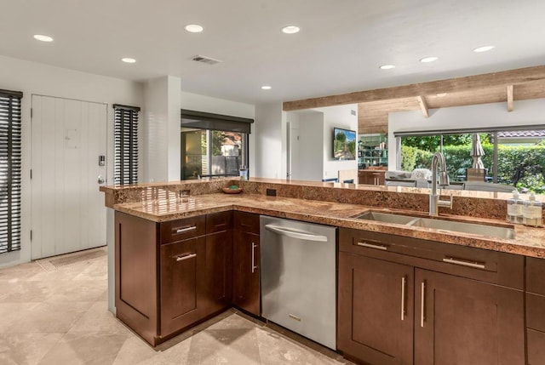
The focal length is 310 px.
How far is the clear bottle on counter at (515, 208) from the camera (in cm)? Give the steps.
Edge pixels: (515, 188), (515, 223)
True size ~ 20.8 cm
Size in the image = 223 - 188 = 35 px
Distance = focal length * true size / size in the image = 310 * 20.8 / 35 = 184.2 cm
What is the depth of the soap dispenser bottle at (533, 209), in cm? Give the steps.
Edge pixels: (531, 191), (533, 226)
True size ~ 20.1 cm
Size in the image = sqrt((533 - 531)**2 + (226 - 191)**2) = 35 px
Distance = focal length * true size / size in the image = 310 * 20.1 / 35 = 178.0 cm
